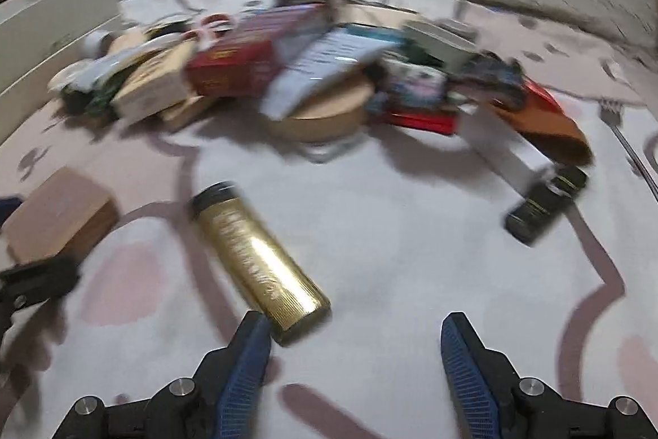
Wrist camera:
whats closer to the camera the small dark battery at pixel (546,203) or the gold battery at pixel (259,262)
It's the gold battery.
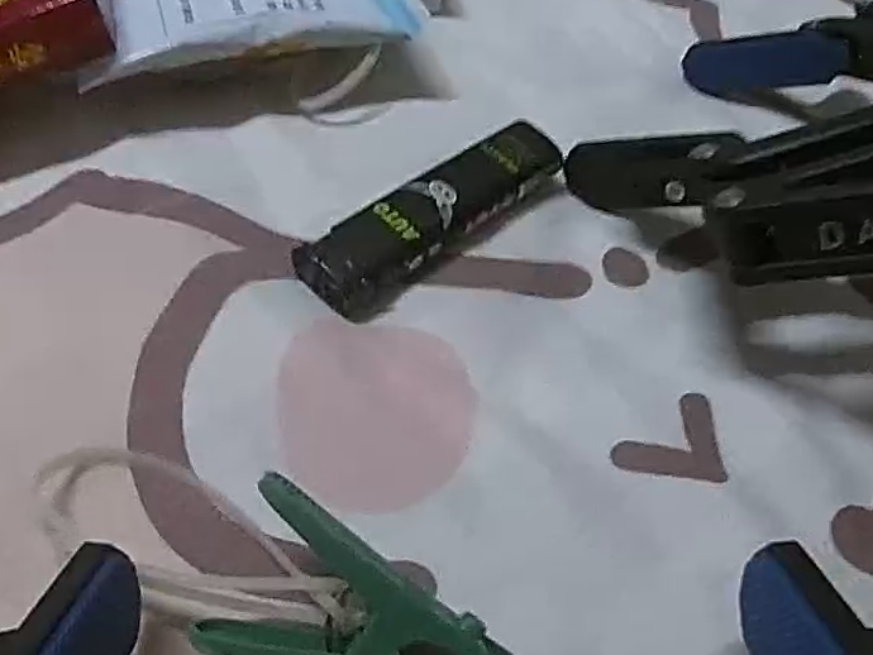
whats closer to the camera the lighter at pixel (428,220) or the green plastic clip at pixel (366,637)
It's the green plastic clip.
